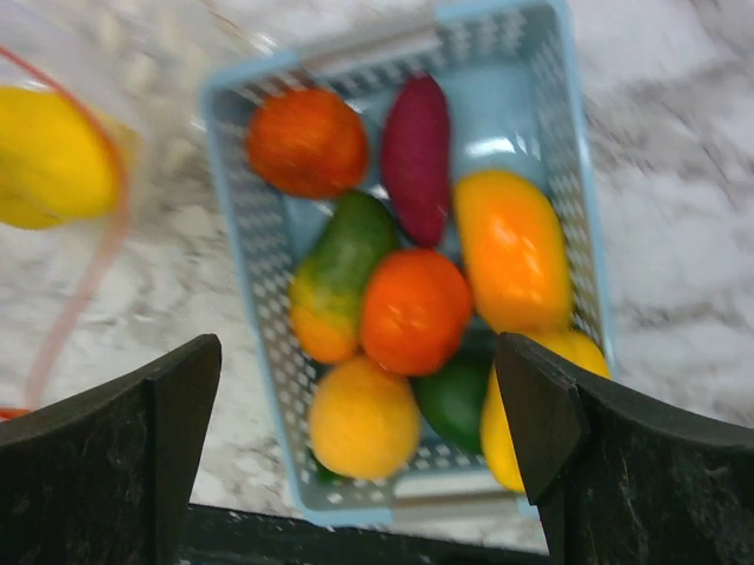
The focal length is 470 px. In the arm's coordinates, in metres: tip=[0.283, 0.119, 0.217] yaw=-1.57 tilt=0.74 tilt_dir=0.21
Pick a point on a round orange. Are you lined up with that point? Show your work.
Round orange: pixel (417, 306)
Going straight down, the gripper lands at: (404, 281)
Offset right in the image ~ 0.008 m
Offset up in the image ~ -0.013 m
Image right, in the arm's axes = (cos(yaw), sin(yaw)) = (cos(-1.57), sin(-1.57)) = (0.001, -1.000)
Image up, in the arm's axes = (-sin(yaw), cos(yaw)) = (1.000, 0.001)
Move = offset right * image right + offset up * image up = 0.008 * (0.001, -1.000) + (-0.013) * (1.000, 0.001) = (-0.013, -0.008) m
Target = tip + move = (0.283, 0.119) + (-0.013, -0.008) = (0.270, 0.111) m
Length of the move = sqrt((-0.013)**2 + (-0.008)**2) = 0.015 m
Lined up (within 0.02 m)? 0.015 < 0.02, so yes
